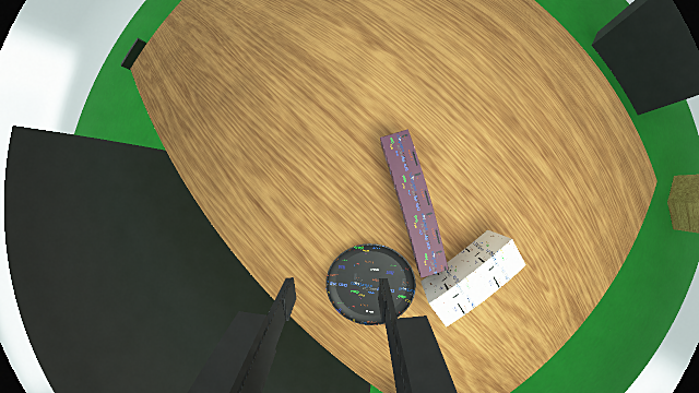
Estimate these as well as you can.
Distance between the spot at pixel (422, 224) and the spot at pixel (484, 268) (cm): 10.9
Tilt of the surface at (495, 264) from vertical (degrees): 89
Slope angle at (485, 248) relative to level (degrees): 90
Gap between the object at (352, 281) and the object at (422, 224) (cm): 0.8
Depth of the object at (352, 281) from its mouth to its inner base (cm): 1.0
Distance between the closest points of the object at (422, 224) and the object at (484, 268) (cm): 1.1
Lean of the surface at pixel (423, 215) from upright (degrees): 90
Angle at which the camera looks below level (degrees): 81
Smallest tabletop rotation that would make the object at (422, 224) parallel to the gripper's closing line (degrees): 74
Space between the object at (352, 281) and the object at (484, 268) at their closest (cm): 1.0
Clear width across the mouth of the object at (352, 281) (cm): 14.9
